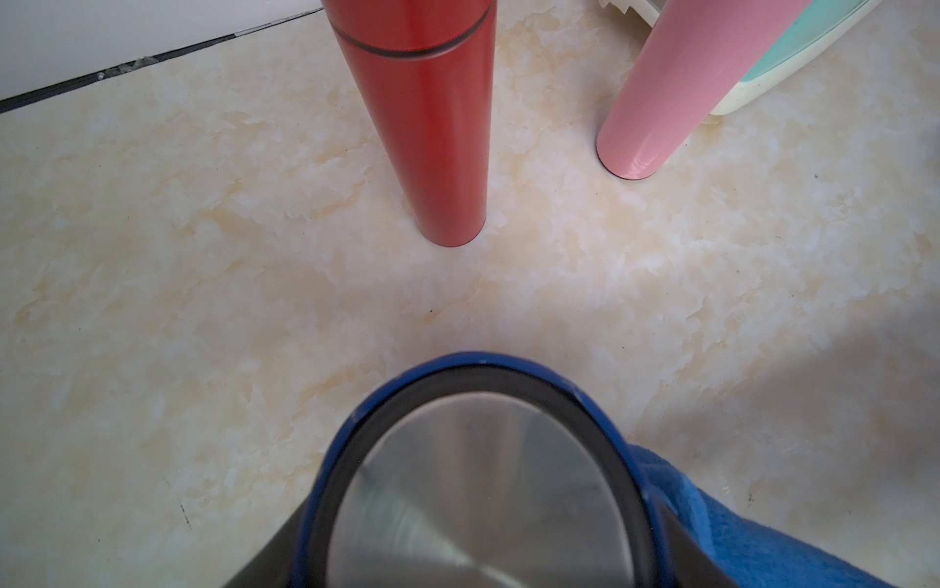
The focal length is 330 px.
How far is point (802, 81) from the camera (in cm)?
32.4
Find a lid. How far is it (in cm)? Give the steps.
Position in the image: (393, 25)
Endpoints: (333, 25), (474, 25)
Apparent size = 474 − 333 = 141 px
Physical size ≈ 4.6 cm
Depth = focal length × physical size / apparent size = 330 × 4.6 / 141 = 10.8 cm
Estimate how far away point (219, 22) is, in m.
0.352
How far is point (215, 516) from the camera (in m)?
0.249
